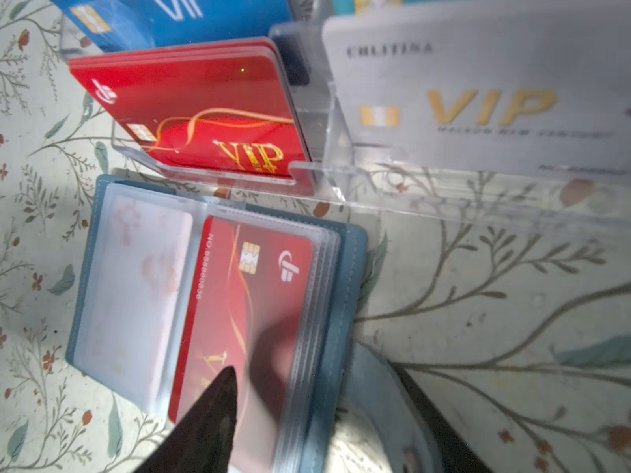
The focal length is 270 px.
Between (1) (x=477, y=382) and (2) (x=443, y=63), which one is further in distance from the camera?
(1) (x=477, y=382)

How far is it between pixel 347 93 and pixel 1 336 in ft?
0.92

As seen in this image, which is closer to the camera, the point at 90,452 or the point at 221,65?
the point at 221,65

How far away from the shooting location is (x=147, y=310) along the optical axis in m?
0.13

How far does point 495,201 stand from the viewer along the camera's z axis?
0.300 feet

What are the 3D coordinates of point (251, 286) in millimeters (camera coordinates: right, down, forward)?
(-26, 19, 108)

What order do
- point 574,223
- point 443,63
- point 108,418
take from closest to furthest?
point 443,63, point 574,223, point 108,418

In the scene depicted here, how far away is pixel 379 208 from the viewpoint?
0.11 meters

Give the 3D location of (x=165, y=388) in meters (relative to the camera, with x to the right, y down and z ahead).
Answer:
(-0.070, 0.066, 0.124)

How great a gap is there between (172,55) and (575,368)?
0.492 feet

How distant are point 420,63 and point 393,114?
0.69 inches

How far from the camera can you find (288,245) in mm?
103

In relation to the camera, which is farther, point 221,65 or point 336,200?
point 336,200

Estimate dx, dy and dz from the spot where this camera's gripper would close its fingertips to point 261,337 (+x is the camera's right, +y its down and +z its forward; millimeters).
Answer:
(-20, -11, 10)

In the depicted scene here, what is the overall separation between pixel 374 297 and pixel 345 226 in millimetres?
28

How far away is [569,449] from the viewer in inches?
3.23

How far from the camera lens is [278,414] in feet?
0.33

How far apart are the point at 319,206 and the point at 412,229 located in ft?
0.13

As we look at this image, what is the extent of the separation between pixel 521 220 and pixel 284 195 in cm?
9.0

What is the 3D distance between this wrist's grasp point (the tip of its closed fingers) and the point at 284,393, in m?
0.01

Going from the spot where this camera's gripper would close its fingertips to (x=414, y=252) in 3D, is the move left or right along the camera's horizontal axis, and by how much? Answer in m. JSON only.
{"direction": "right", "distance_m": 0.038}

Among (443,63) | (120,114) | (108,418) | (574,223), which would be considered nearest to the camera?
(443,63)

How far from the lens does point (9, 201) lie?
19.6 cm

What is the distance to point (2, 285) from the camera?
192mm

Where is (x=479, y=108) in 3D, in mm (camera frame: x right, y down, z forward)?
(41, -30, 65)

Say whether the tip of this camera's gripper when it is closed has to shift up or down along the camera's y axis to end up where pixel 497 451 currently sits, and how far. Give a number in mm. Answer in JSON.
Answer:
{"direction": "down", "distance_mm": 17}

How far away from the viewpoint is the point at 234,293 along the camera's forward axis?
11.1cm
